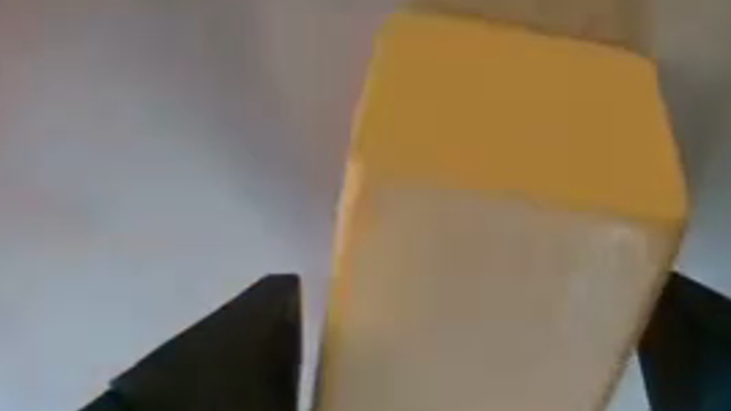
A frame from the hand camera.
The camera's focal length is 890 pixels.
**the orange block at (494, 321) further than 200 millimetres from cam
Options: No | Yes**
No

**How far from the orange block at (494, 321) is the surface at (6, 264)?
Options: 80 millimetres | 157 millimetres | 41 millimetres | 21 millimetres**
80 millimetres

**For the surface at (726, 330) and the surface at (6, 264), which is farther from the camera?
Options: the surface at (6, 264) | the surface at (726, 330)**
the surface at (6, 264)

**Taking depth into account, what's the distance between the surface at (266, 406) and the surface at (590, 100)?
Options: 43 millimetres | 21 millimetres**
43 millimetres

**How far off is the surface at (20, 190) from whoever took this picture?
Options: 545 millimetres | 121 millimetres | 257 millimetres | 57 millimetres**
121 millimetres

